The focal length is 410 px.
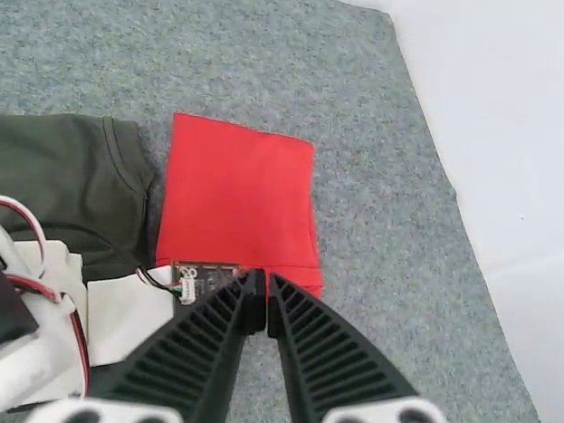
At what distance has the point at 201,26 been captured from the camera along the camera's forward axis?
448 millimetres

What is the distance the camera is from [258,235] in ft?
1.16

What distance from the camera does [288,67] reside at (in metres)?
0.49

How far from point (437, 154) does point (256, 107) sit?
0.27 metres

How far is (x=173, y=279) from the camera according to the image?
6.83 inches

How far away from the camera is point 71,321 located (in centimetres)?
15.9

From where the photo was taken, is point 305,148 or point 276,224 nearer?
point 276,224

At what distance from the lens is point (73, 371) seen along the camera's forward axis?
157 mm

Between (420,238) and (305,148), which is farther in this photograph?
(420,238)

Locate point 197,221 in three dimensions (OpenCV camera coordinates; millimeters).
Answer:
(-69, 8, 335)

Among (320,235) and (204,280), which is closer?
(204,280)

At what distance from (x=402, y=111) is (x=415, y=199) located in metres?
0.13

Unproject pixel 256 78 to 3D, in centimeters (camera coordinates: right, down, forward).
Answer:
(-2.8, -14.8, 45.6)

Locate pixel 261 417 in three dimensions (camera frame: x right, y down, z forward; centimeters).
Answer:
(-1.6, 16.3, 32.5)

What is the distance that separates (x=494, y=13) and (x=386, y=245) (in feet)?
1.02

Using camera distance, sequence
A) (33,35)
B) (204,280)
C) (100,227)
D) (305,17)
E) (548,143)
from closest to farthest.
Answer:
(204,280), (100,227), (33,35), (548,143), (305,17)

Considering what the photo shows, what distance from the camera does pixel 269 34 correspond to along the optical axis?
49.2 centimetres

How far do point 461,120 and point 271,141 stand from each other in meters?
0.28

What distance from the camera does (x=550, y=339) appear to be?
1.447 feet

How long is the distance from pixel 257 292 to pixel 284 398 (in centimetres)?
25.3

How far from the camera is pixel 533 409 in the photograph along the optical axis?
18.00 inches

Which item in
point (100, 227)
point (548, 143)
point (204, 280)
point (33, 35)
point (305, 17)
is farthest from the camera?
point (305, 17)

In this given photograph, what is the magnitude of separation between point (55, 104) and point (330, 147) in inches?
10.76
